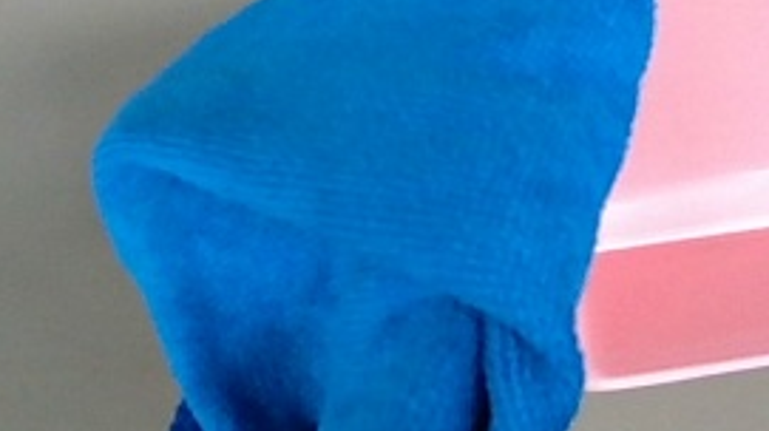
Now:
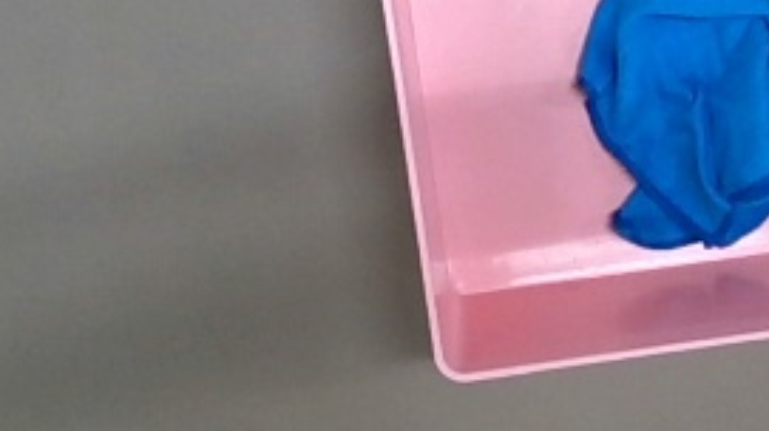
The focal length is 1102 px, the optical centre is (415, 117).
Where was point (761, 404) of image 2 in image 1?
out of view
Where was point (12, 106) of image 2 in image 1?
out of view
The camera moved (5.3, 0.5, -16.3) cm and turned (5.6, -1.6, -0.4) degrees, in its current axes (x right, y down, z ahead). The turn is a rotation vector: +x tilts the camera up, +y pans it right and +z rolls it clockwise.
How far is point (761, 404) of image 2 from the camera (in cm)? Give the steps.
Same point in image 1: out of view, so can't triangulate
Depth ≈ 64.5 cm
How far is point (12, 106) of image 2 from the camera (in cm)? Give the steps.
Same point in image 1: out of view, so can't triangulate
Depth ≈ 61.8 cm
